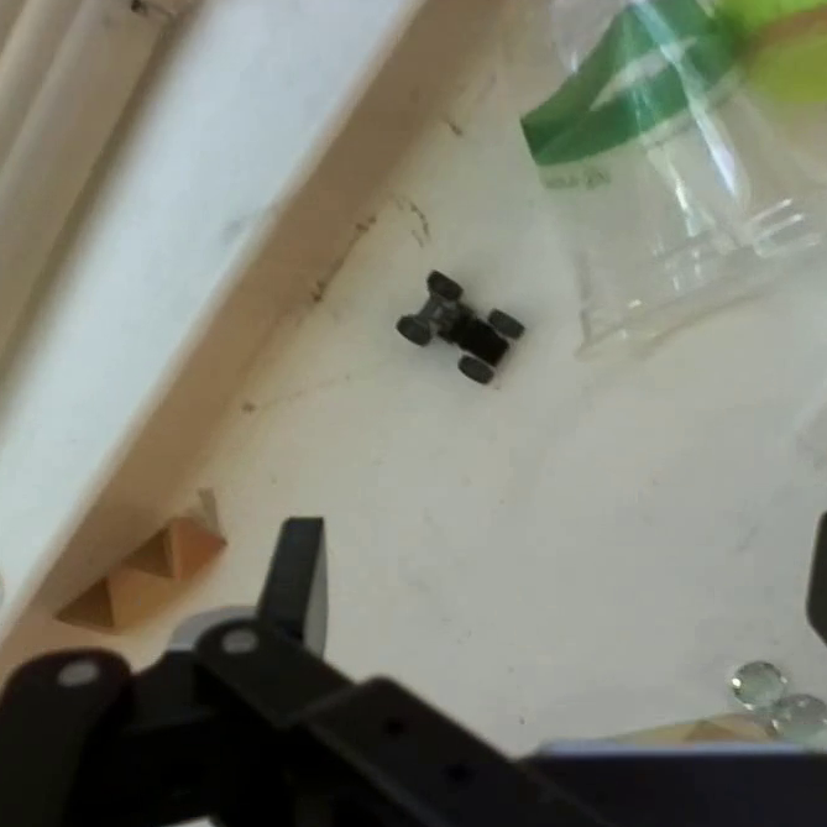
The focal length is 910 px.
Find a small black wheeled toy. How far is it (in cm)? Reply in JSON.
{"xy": [444, 320], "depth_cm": 31.4}
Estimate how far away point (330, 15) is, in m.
0.242
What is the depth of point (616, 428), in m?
0.324
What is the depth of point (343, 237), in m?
0.324
